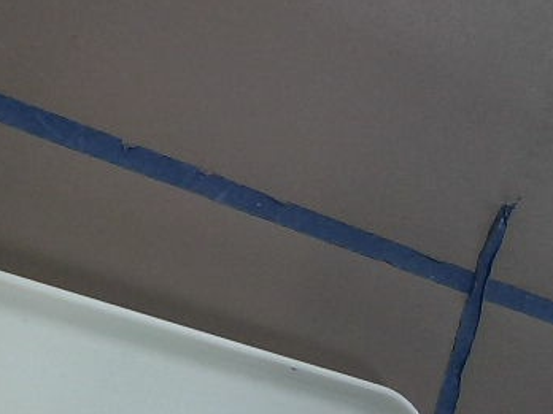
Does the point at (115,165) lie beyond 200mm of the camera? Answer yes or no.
yes
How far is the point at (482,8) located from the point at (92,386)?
228mm
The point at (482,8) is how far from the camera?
331mm
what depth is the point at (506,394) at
335mm
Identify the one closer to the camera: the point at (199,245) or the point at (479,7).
the point at (199,245)
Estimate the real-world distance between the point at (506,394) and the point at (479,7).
171mm
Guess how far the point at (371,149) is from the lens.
309mm
